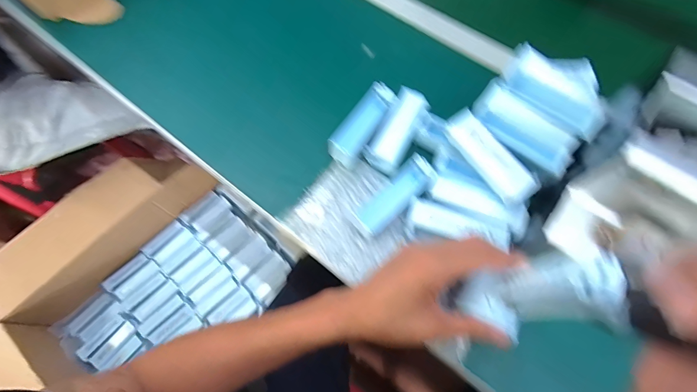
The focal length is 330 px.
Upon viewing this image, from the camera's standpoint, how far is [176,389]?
316 mm

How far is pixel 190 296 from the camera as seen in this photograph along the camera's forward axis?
2.494 feet

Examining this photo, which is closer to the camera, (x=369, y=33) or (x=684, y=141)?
(x=684, y=141)

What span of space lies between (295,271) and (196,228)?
0.348 metres

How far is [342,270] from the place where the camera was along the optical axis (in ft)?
1.153

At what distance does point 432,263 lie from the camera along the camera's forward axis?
28.8cm

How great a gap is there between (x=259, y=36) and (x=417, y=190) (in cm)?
44.6

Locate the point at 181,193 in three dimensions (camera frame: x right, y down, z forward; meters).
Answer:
(-0.395, -0.005, 0.787)

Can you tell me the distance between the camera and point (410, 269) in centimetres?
29.0

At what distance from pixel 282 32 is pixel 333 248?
45.8 cm

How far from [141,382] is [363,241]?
0.248 m

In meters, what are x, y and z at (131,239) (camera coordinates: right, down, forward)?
(-0.498, 0.101, 0.767)

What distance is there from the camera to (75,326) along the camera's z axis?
0.746m

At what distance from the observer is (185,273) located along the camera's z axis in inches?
30.62

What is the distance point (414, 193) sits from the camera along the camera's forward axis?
0.357m

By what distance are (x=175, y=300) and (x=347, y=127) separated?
2.042 feet

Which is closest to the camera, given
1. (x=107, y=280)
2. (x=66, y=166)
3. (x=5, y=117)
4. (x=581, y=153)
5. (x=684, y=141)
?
(x=684, y=141)

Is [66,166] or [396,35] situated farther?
[66,166]

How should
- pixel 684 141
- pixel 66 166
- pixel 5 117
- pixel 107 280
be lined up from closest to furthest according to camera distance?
1. pixel 684 141
2. pixel 5 117
3. pixel 107 280
4. pixel 66 166

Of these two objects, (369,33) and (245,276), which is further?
(245,276)

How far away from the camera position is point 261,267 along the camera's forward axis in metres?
0.782

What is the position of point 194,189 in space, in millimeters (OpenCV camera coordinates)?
(-374, -15, 812)

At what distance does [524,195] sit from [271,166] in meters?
0.523
